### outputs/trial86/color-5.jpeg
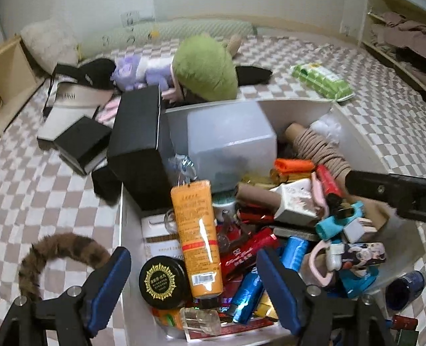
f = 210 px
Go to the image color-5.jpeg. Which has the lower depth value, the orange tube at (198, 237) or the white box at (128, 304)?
the white box
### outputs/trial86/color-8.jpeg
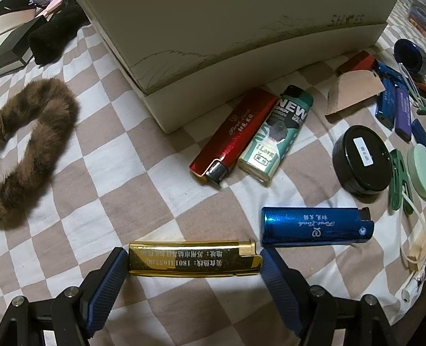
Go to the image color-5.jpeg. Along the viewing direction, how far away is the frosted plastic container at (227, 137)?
~21.1 cm
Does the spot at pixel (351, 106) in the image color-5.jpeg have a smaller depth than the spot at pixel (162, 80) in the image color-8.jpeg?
no
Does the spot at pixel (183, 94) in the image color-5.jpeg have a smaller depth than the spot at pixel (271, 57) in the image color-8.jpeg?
no
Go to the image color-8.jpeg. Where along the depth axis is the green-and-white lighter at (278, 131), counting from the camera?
~12.5 cm
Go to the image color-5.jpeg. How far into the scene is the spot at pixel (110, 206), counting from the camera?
~29.4 cm
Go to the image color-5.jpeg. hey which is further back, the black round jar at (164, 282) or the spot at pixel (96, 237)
the spot at pixel (96, 237)
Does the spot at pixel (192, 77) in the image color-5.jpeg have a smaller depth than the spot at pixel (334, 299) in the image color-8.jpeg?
no
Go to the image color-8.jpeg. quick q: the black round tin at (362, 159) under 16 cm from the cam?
yes
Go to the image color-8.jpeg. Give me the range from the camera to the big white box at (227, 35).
~8.9 cm
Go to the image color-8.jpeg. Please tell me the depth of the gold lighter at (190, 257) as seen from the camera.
~10.6 cm
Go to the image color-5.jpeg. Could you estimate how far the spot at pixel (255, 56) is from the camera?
~67.5 cm
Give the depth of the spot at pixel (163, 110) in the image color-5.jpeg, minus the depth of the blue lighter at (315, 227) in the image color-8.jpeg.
10.2 cm
